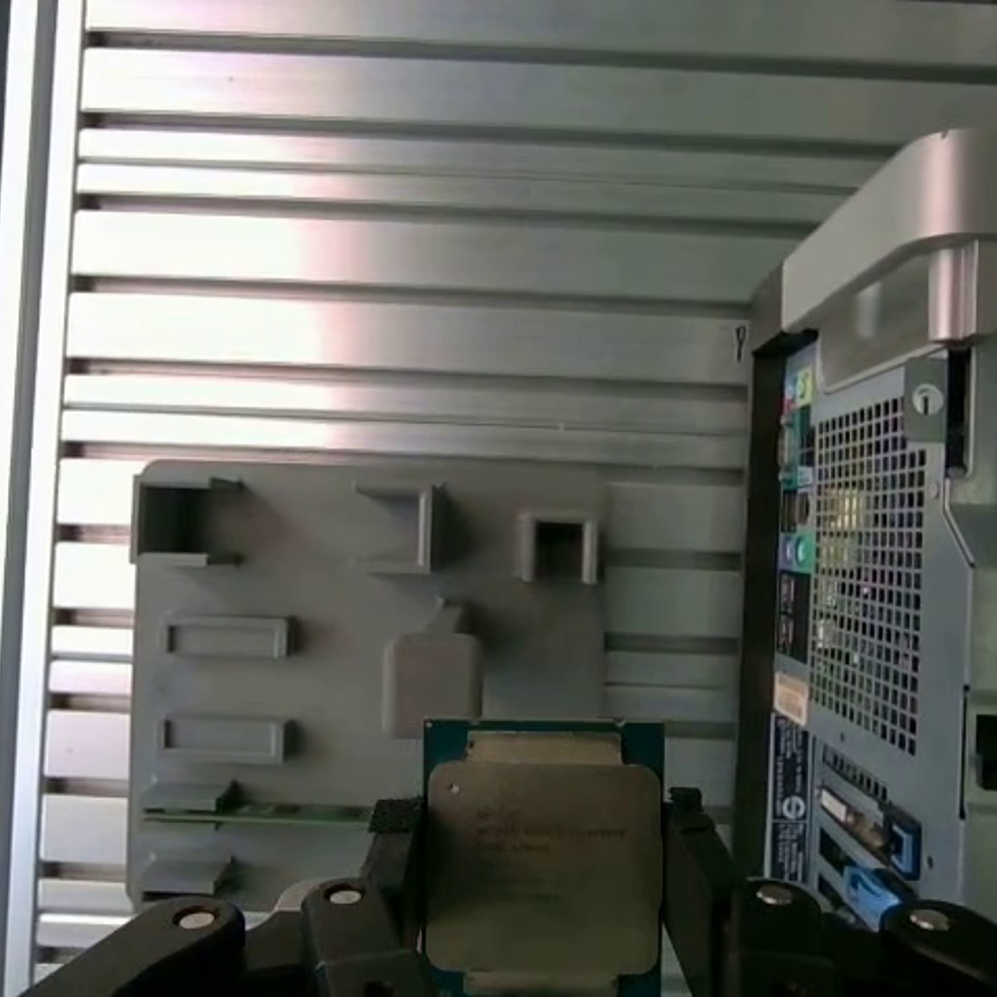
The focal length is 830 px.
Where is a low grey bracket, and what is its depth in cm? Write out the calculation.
Position in the image: (553, 541)
Endpoints: (516, 548), (599, 548)
Apparent size = 599 - 516 = 83 px
Physical size: about 3.4 cm
Depth = focal length * physical size / apparent size = 830 * 3.4 / 83 = 34.0 cm
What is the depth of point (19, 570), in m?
0.394
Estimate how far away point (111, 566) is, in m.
0.391
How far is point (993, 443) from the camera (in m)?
0.233
